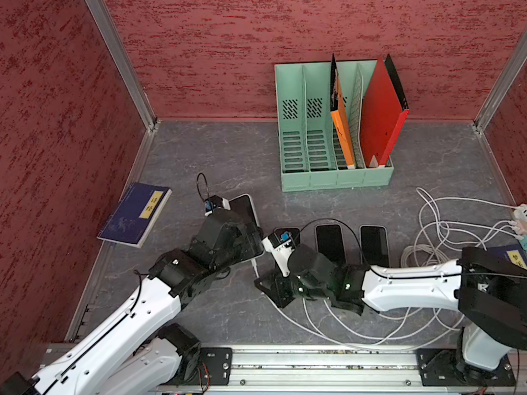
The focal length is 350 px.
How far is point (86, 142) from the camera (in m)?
0.910
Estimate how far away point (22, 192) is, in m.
0.701
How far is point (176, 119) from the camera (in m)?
1.257
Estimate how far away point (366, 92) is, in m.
1.084
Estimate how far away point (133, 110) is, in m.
1.187
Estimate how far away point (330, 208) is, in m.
1.012
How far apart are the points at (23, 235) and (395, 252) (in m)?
0.850
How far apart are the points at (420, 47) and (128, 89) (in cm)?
93.0
